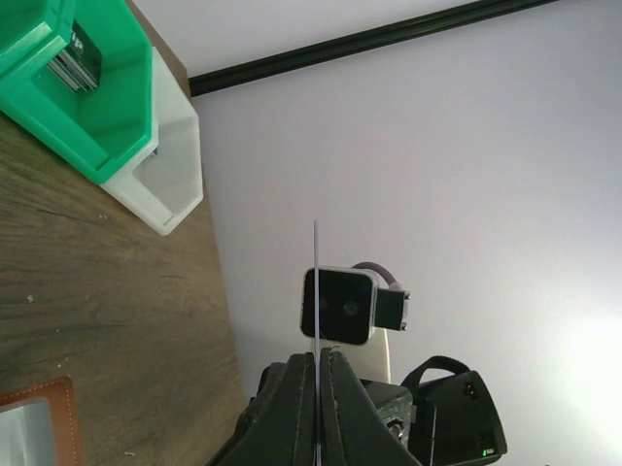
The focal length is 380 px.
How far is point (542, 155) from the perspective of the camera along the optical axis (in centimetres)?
73.4

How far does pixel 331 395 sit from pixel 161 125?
1.787ft

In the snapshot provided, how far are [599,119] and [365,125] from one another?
1.484 feet

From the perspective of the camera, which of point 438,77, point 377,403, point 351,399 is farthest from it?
point 438,77

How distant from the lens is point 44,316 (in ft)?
0.976

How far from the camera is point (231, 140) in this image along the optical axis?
0.820m

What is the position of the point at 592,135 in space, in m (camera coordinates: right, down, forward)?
(0.538, -0.196, 0.730)

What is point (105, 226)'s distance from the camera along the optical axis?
1.316ft

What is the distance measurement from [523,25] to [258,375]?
2.935ft

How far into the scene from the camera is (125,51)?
0.424m

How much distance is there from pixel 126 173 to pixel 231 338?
1.337 feet

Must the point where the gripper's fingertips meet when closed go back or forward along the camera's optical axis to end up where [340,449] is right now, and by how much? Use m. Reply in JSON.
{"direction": "back", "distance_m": 0.042}

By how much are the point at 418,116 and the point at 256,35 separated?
36.2 cm

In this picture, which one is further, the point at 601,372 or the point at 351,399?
the point at 601,372

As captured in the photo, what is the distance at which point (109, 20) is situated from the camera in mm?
396

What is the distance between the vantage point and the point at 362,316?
0.699 ft

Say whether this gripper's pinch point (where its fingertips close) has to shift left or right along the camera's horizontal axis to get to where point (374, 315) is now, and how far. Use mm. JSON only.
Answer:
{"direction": "right", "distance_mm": 33}

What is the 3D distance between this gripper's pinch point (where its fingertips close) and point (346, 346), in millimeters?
128

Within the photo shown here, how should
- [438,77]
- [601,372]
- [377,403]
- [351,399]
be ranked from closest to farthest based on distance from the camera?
[351,399] < [377,403] < [601,372] < [438,77]

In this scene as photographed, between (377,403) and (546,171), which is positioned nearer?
(377,403)

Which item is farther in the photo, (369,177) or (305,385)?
(369,177)

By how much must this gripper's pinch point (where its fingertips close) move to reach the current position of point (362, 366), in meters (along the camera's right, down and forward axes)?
(0.027, 0.041, 0.124)

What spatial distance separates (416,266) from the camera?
733mm

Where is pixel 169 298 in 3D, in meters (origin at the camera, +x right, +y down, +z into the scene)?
(-0.192, 0.082, 0.502)

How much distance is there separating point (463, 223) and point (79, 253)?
0.635 meters

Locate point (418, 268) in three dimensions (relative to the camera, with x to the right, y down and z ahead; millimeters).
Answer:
(199, 62, 732)

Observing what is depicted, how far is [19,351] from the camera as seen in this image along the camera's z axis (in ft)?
0.884
